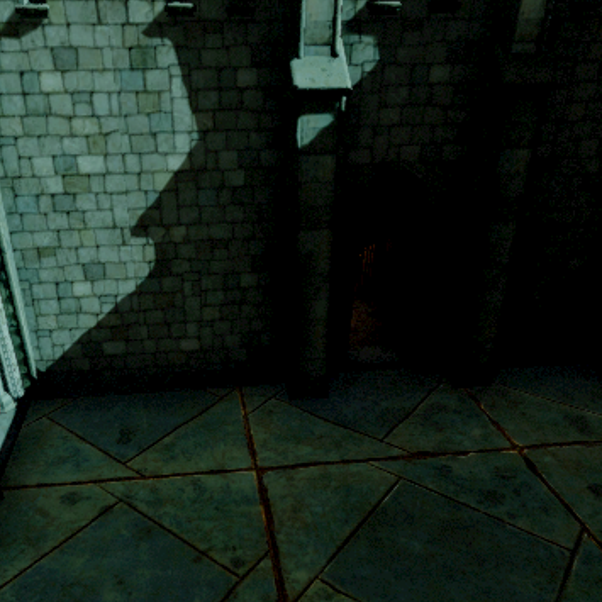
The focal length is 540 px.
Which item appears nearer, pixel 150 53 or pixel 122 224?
pixel 150 53

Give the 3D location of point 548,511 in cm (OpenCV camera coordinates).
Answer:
(345, 300, 785)

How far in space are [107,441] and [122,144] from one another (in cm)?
485

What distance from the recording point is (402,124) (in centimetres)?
969

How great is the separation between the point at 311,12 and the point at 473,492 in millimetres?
7336

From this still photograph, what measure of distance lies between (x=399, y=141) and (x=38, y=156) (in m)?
5.94

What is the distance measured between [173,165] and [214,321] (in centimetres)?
284

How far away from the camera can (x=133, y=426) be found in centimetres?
899

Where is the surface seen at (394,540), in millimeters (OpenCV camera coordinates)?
(1223, 3210, 7128)

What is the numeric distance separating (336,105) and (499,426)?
5.93 m

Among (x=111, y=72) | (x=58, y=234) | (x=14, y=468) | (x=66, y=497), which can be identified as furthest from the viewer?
(x=58, y=234)

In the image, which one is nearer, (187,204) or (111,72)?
(111,72)

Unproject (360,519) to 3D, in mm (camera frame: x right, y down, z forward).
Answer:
(806, 3066, 7413)

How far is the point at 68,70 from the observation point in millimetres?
8265

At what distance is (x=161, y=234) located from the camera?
936 centimetres

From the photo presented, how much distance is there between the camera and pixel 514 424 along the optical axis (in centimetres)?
973

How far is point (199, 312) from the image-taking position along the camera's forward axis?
995 cm

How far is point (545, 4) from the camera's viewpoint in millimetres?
9096

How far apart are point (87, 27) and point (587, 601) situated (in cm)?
1012

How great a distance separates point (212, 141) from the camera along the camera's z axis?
9.07 meters

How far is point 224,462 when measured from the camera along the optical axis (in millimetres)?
8308

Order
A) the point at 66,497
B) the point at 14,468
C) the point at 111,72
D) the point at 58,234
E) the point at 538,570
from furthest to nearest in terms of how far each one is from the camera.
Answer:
the point at 58,234 > the point at 111,72 > the point at 14,468 > the point at 66,497 > the point at 538,570
